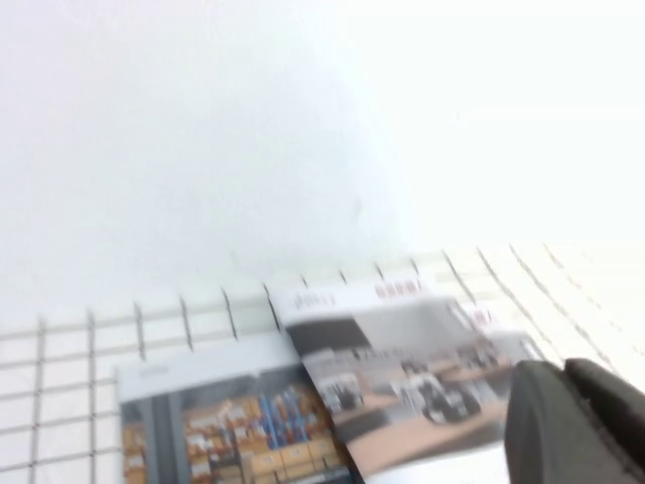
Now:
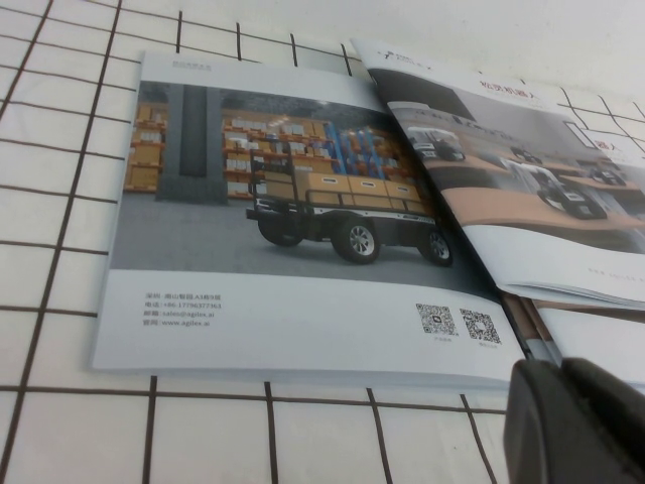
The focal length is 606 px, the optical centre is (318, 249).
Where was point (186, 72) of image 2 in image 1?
[151, 378]
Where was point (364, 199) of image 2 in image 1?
[294, 470]
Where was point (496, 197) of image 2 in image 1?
[388, 435]
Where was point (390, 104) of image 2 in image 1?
[304, 359]
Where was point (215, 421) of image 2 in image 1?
out of view
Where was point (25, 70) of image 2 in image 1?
[39, 424]
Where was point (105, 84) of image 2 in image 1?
[96, 415]
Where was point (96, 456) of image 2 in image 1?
out of view
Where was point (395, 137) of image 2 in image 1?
[312, 389]
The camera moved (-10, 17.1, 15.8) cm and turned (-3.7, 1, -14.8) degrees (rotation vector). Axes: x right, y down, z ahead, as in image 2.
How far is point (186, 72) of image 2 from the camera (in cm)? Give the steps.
Same point in image 1: (151, 378)
Lens distortion: small
Corrected for the turn = (151, 378) rotated by (3.7, -1, 14.8) degrees = (119, 291)
Shift in y = 291 - 72 = 219 px
Pixels from centre = 291 - 249 = 42 px
Depth = (focal length × move down - pixels from centre × move ahead) / shift = (606 × 17.1 - 42 × 15.8) / 219 = (10362.6 - 663.6) / 219 = 9699 / 219 = 44.3 cm
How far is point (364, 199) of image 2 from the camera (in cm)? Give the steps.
Same point in image 1: (294, 470)
Lens distortion: small
Corrected for the turn = (294, 470) rotated by (3.7, -1, 14.8) degrees = (234, 413)
Shift in y = 413 - 199 = 214 px
Pixels from centre = 413 - 249 = 164 px
Depth = (focal length × move down - pixels from centre × move ahead) / shift = (606 × 17.1 - 164 × 15.8) / 214 = (10362.6 - 2591.2) / 214 = 7771.4 / 214 = 36.3 cm
